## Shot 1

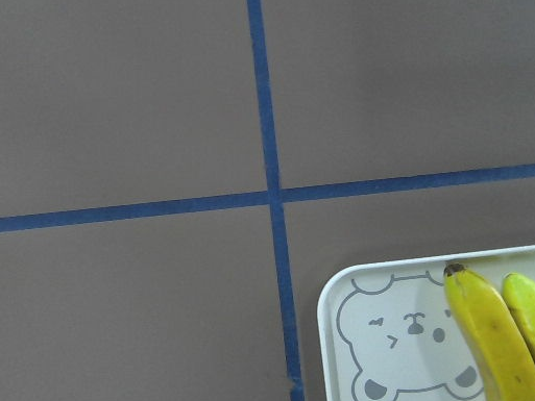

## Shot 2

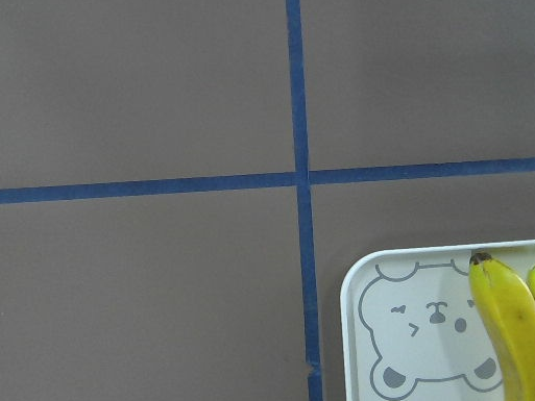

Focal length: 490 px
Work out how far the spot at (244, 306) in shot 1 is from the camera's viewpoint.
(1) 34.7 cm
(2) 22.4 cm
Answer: (1)
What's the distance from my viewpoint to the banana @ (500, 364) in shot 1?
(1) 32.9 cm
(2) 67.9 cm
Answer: (1)
